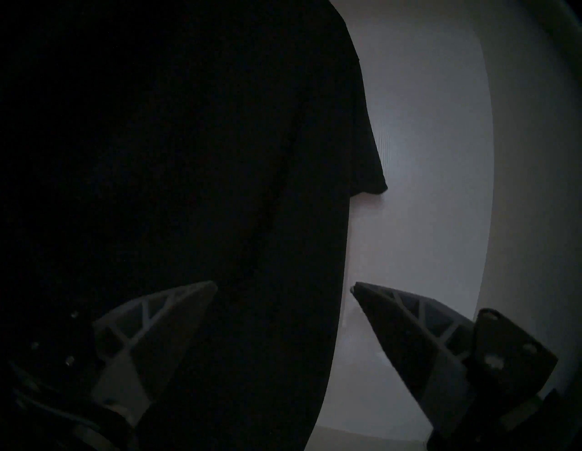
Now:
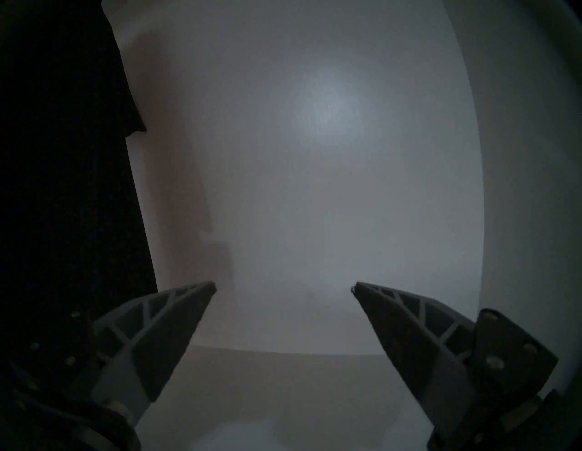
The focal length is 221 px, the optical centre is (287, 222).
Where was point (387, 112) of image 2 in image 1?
[398, 234]
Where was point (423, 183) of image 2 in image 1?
hidden
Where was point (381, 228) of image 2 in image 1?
[367, 335]
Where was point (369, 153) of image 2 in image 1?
[371, 266]
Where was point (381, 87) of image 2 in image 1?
[398, 209]
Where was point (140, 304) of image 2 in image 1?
on the gripper
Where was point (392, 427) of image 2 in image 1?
out of view
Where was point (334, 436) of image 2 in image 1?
out of view
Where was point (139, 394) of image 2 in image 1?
on the gripper
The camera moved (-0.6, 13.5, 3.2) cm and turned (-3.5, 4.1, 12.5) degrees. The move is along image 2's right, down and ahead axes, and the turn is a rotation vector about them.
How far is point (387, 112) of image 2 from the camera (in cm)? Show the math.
Same point in image 1: (398, 234)
Lens distortion: too large to triangulate
Estimated depth ≈ 33.1 cm
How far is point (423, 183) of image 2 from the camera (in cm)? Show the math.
Same point in image 1: hidden, so can't triangulate
Estimated depth ≈ 33.8 cm
